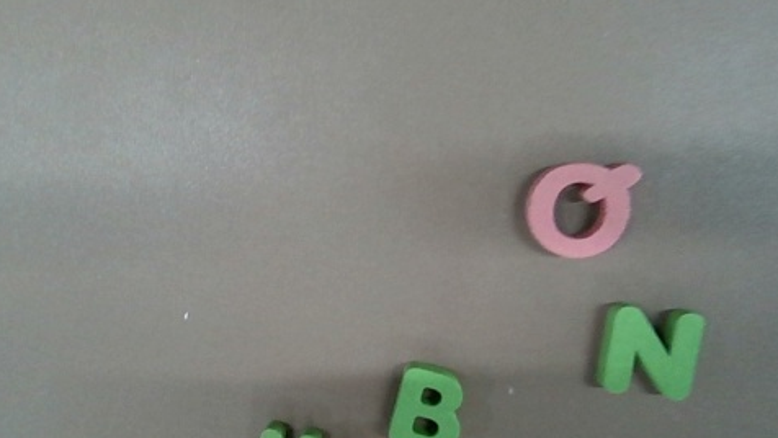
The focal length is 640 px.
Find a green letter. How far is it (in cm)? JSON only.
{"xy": [424, 422], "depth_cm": 23.9}
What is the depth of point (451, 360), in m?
0.24
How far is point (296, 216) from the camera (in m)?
0.23
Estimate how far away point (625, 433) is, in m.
0.23
